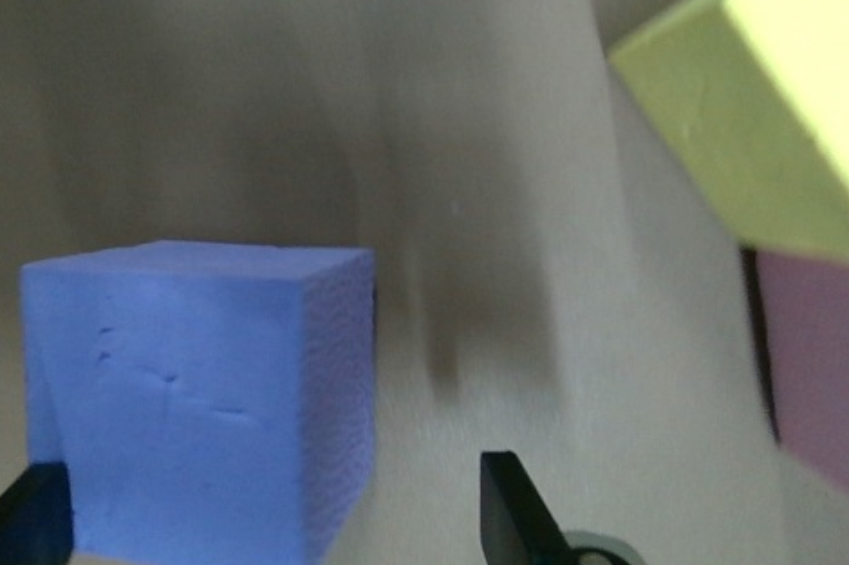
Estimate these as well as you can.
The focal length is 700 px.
Is the yellow foam cube at <766, 73> positioned on the right or on the left of the lilac block at <201, 370>, as seen in the image?
[A] right
[B] left
Answer: A
Judging by the image, which way, down or up, should the yellow foam cube at <766, 73> go to reach the lilac block at <201, 370>?
[A] up
[B] down
Answer: B
